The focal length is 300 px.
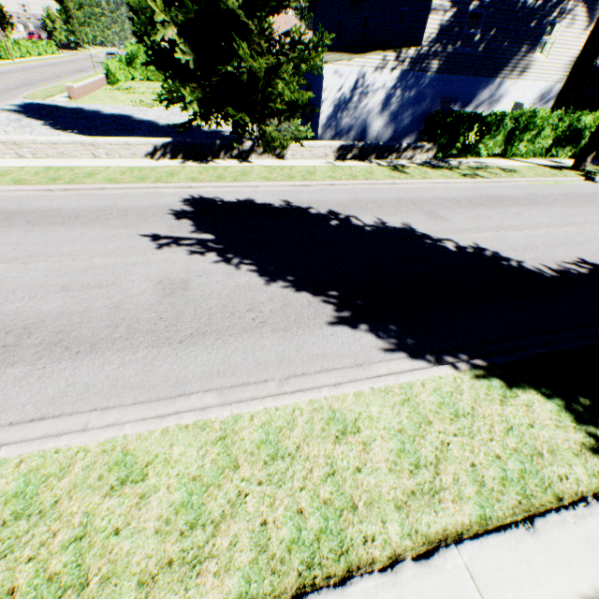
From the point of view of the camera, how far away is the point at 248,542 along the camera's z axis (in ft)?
10.0

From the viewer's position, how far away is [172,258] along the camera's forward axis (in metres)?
7.06

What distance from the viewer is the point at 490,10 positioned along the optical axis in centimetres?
1488

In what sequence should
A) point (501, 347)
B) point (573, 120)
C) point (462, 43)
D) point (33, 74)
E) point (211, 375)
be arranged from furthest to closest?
1. point (33, 74)
2. point (462, 43)
3. point (573, 120)
4. point (501, 347)
5. point (211, 375)

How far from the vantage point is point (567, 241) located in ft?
30.4

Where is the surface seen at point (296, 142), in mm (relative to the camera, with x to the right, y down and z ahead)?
(-139, -6666, 12734)

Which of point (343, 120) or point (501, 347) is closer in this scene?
point (501, 347)

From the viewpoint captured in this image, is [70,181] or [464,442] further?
[70,181]

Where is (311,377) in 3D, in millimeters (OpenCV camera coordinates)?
(187, 1252, 4797)

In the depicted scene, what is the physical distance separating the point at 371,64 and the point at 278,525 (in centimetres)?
1895

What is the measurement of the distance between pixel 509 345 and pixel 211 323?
5627mm

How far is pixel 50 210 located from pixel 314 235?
756 centimetres

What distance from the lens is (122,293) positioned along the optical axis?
19.7 feet

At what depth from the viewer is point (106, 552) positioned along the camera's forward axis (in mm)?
2926

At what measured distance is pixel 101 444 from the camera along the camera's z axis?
3.69 metres

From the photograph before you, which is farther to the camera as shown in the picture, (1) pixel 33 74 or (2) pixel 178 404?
(1) pixel 33 74

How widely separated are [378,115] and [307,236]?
1263 cm

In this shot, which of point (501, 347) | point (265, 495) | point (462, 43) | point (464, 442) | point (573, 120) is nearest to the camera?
point (265, 495)

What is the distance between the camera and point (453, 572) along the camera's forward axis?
9.84 feet

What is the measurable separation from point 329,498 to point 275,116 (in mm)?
14515

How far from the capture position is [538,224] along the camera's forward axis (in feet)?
33.4

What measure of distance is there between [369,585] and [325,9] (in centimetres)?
3618

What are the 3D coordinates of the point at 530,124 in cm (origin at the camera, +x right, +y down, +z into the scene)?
(1219, -927, 1582)
